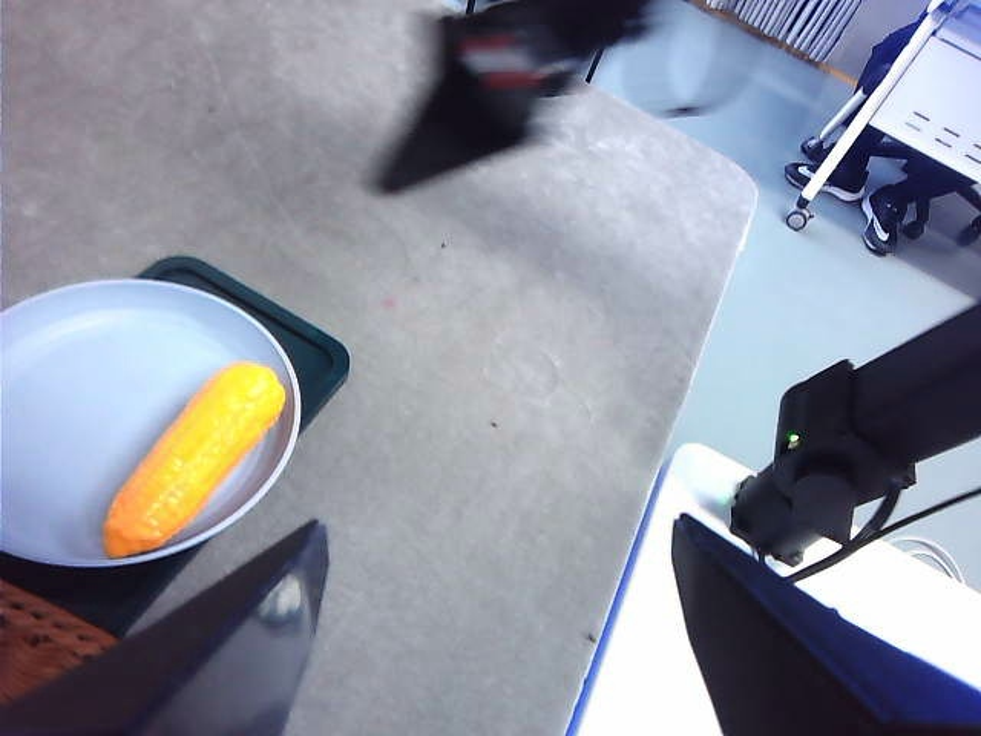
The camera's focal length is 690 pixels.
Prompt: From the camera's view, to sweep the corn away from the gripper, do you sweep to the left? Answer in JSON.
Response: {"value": "yes"}

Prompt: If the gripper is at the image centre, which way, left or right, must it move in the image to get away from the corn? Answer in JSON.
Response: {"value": "right"}

